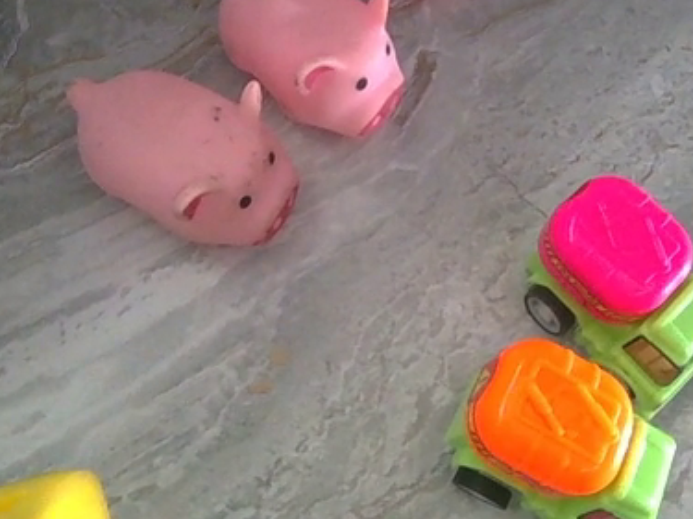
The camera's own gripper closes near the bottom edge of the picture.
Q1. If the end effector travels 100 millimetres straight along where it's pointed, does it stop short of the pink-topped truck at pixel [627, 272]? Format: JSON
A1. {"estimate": false}

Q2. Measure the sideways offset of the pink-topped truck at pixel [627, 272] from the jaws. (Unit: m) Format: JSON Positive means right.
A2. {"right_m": 0.044}

